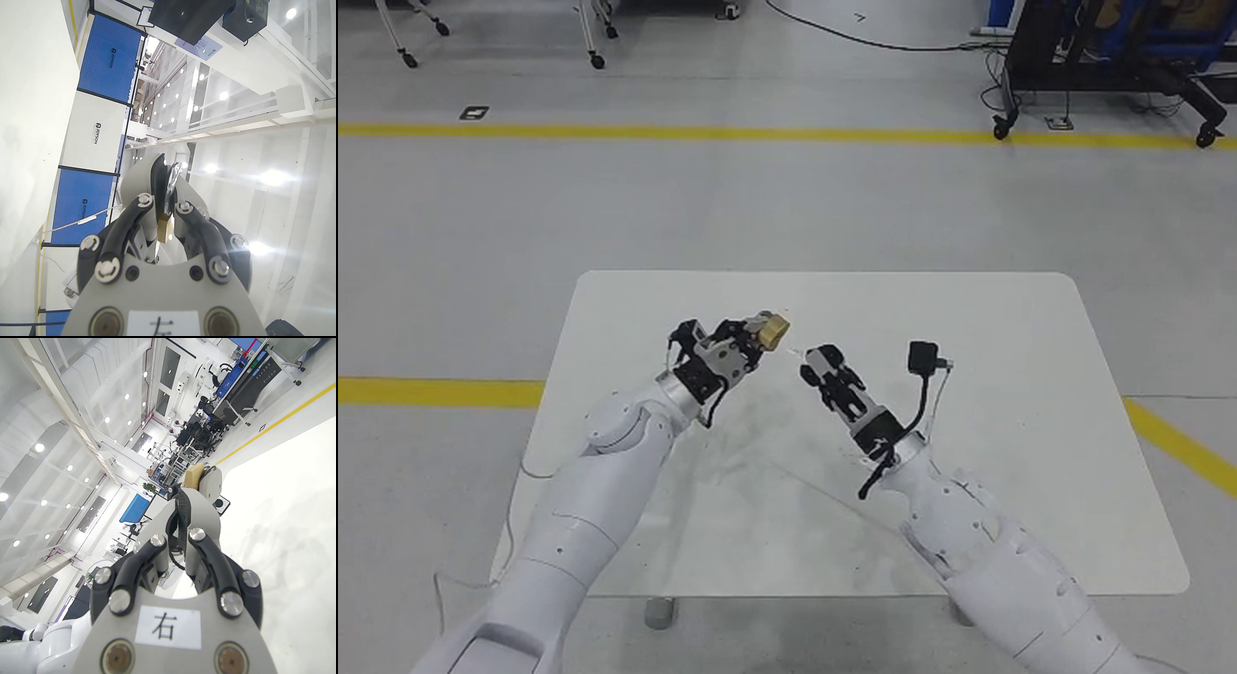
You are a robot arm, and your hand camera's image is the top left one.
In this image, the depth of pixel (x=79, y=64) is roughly 8 ft.
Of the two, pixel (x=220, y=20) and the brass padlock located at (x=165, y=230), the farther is pixel (x=220, y=20).
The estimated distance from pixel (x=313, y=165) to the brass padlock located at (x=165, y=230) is 18 ft.
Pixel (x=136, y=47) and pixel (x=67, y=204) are 11 ft apart.
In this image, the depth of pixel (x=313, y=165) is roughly 13 ft.
